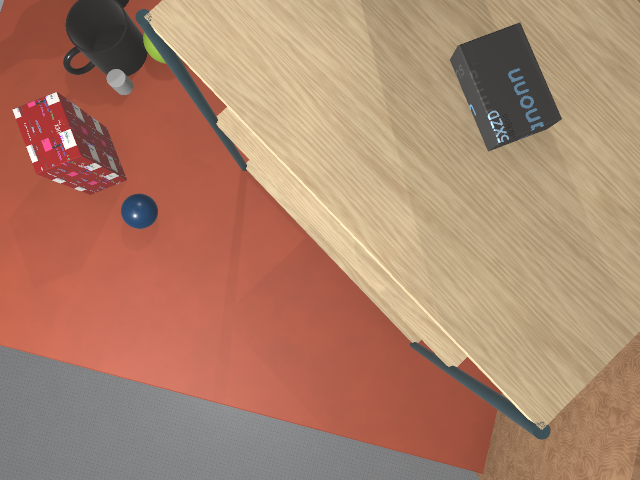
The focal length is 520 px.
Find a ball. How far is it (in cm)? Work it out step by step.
Pixel: (139, 211)
Endpoints: (121, 211), (157, 211)
Apparent size = 157 - 121 = 36 px
True size ≈ 5.2 cm
Depth = focal length · true size / apparent size = 520 · 5.2 / 36 = 75.1 cm
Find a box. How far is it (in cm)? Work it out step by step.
Pixel: (504, 86)
Endpoints: (483, 36), (525, 136)
Apparent size = √((525 - 483)² + (136 - 36)²) = 108 px
True size ≈ 7.1 cm
Depth = focal length · true size / apparent size = 520 · 7.1 / 108 = 34.2 cm
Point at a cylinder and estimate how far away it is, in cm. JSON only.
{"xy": [120, 82], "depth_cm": 81.3}
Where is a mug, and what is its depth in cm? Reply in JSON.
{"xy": [101, 34], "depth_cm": 85.2}
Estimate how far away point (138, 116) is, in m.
0.84
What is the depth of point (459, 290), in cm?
34.7
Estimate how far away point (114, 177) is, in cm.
80.1
